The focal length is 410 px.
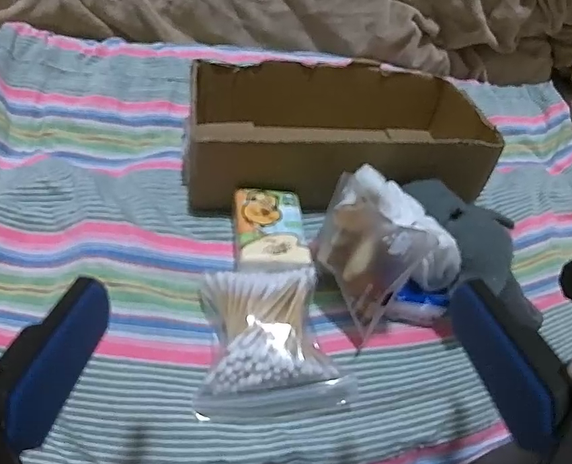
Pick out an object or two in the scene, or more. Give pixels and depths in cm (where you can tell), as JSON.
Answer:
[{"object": "striped cloth", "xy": [24, 217], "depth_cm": 27.4}, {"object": "open cardboard box", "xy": [335, 150], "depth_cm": 27.6}, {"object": "clear bag", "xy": [361, 251]}, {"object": "cartoon tissue pack", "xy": [269, 231], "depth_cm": 26.4}]

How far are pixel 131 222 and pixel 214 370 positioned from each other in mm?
119

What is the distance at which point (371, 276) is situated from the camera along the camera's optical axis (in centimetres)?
23.5

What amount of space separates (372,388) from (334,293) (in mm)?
69

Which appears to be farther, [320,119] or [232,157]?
[320,119]

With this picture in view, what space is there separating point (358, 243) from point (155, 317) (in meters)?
0.129

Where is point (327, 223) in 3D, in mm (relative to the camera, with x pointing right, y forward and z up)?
(26, 256, 5)

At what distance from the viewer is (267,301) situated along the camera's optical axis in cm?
23.1

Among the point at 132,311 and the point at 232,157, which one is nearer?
the point at 132,311

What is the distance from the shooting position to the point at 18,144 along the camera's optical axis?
1.087 ft

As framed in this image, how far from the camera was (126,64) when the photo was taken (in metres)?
0.396

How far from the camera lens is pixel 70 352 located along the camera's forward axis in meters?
0.091

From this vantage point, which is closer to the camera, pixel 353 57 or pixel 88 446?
pixel 88 446

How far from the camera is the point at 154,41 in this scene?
45.4 centimetres

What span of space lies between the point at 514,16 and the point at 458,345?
1.586 feet

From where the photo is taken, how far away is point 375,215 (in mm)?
252

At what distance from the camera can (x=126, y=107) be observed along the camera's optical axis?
0.376m

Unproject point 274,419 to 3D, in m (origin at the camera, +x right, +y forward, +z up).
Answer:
(-0.006, 0.213, -0.105)
